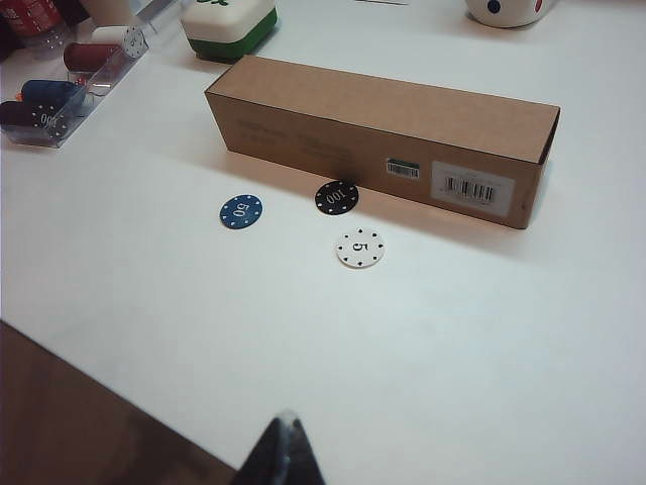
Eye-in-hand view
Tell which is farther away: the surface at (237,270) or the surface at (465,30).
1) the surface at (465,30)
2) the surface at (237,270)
1
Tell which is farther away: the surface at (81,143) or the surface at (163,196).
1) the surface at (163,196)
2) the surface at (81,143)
2
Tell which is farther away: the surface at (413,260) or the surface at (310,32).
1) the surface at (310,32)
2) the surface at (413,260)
1
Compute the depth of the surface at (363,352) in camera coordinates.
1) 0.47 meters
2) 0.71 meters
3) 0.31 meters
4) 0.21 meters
3
